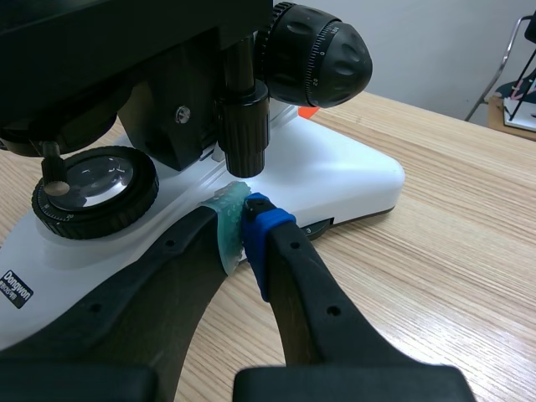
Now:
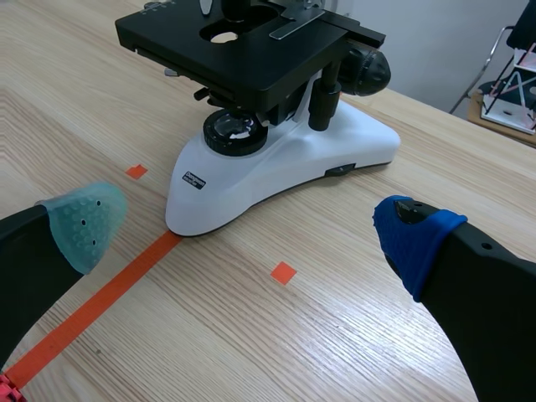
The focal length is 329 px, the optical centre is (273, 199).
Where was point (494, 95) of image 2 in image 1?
[517, 97]
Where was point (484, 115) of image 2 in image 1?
[508, 121]
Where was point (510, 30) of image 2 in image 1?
[527, 21]
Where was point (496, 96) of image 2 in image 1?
[520, 99]
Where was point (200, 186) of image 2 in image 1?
[22, 300]
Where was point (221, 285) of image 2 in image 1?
out of view
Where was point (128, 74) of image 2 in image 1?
hidden
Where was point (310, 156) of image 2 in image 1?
hidden
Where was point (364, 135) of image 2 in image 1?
[343, 171]
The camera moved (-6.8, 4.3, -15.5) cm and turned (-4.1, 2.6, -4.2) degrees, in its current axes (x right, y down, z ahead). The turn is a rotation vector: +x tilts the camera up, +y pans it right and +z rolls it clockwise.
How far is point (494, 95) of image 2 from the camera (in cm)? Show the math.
Match in image 1: (517, 97)
Lens distortion: small
With the camera's turn undone = (517, 97) rotated by (4.1, -2.6, 4.2) degrees = (507, 92)
Shift in x = 507 - 494 = 13 px
Pixels from centre = 507 - 273 = 234 px
Depth = (focal length · move right - pixels from centre · move ahead) / shift = (329 · (-6.8) - 234 · (-15.5)) / 13 = (-2237.2 - (-3627)) / 13 = 1389.8 / 13 = 106.9 cm
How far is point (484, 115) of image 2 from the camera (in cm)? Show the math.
Match in image 1: (508, 121)
Lens distortion: small
With the camera's turn undone = (508, 121) rotated by (4.1, -2.6, 4.2) degrees = (496, 115)
Shift in x = 496 - 484 = 12 px
Pixels from centre = 496 - 273 = 223 px
Depth = (focal length · move right - pixels from centre · move ahead) / shift = (329 · (-6.8) - 223 · (-15.5)) / 12 = (-2237.2 - (-3456.5)) / 12 = 1219.3 / 12 = 101.6 cm
